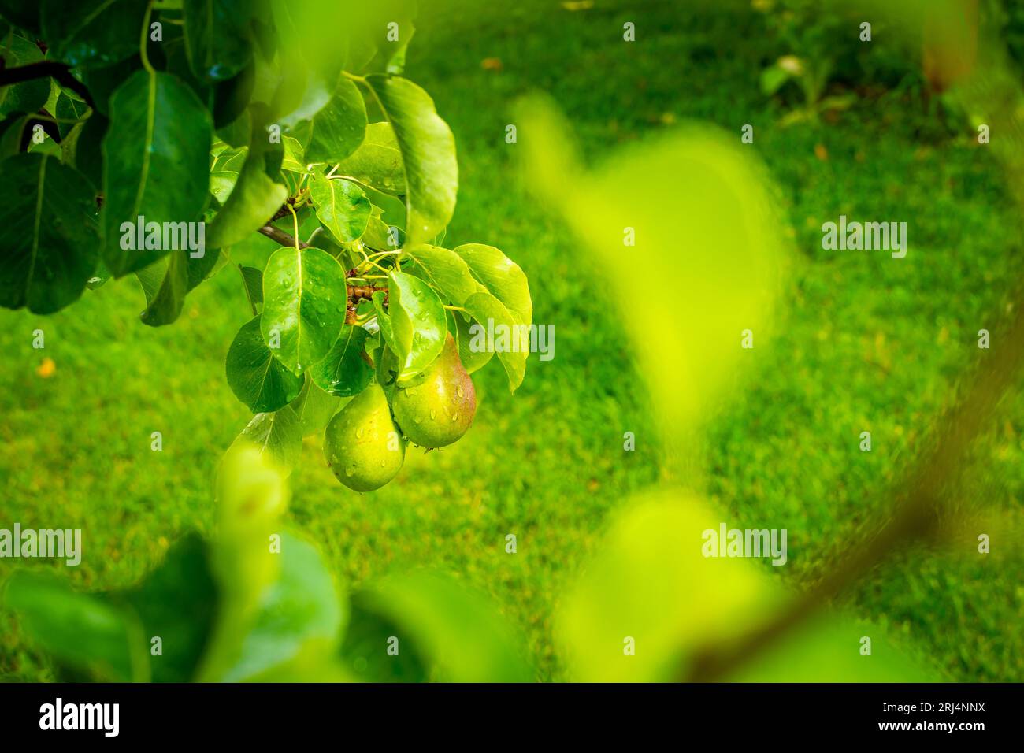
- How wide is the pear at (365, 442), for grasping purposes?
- 5.9 centimeters
